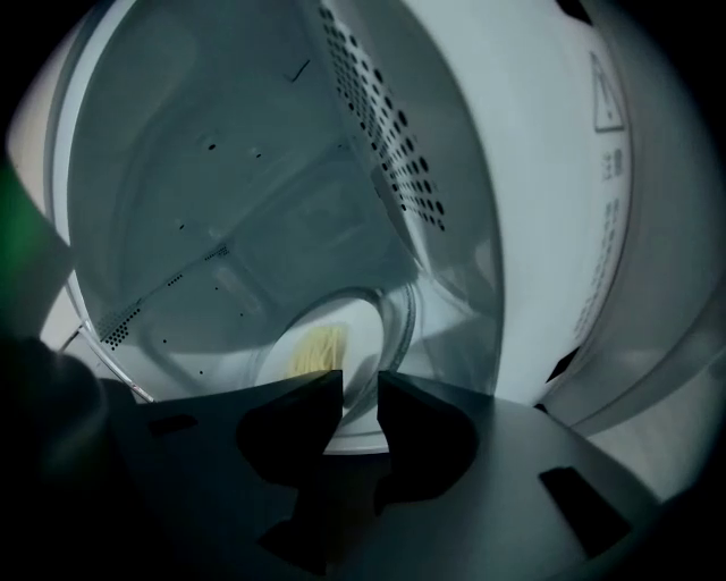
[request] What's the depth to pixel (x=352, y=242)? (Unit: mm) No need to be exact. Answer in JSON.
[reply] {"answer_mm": 259}
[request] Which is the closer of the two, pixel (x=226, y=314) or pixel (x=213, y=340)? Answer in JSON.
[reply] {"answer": "pixel (x=213, y=340)"}
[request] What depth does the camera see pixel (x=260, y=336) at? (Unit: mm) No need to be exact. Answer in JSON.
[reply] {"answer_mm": 282}
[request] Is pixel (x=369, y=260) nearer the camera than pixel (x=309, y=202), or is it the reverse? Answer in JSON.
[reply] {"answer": "pixel (x=309, y=202)"}
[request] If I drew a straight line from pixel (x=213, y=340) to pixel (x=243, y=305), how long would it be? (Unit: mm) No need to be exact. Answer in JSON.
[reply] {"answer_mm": 88}
